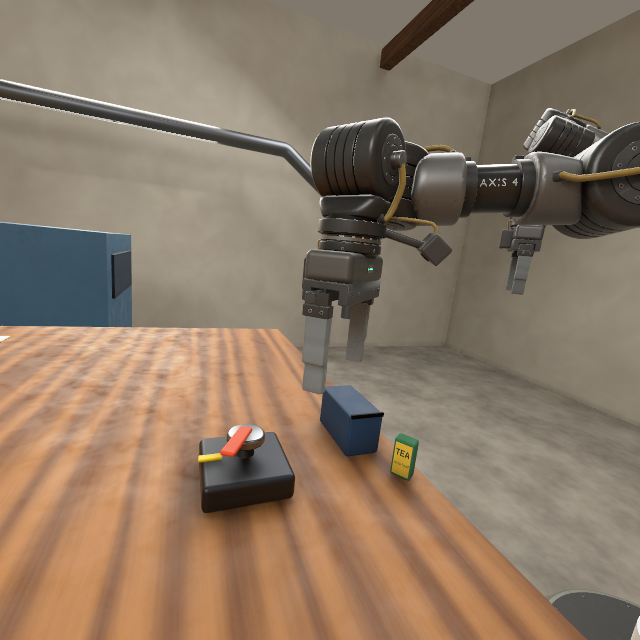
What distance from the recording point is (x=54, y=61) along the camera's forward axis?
266.8 centimetres

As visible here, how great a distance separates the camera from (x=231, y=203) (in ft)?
11.014

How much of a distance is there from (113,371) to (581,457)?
267.4cm

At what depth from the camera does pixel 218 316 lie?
3553mm

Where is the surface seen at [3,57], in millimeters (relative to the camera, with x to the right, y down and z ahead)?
(-2395, -1987, 2562)

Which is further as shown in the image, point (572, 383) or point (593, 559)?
point (572, 383)

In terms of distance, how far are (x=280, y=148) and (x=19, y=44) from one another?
6.809 ft

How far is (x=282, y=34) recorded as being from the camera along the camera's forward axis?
10.472 ft

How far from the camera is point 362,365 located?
3536mm

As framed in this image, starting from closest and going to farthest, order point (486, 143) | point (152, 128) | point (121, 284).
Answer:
point (121, 284) → point (152, 128) → point (486, 143)

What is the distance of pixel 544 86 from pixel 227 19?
125.30 inches

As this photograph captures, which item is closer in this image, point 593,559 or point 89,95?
point 593,559

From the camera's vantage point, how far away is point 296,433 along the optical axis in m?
0.496

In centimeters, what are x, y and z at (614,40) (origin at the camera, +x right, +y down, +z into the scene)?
(253.8, -240.9, 291.8)

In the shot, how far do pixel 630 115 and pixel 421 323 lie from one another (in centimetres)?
273.0

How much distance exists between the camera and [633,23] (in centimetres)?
279.5

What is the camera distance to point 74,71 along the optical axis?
2.724 meters

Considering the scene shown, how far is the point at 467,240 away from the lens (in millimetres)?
4403

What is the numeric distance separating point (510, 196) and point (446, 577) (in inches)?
14.68

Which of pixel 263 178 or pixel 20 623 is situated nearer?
pixel 20 623

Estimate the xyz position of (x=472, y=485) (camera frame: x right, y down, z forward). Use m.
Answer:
(0.798, 0.866, 1.772)

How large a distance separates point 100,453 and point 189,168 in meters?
3.312

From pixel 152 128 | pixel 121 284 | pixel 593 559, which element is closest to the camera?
pixel 593 559
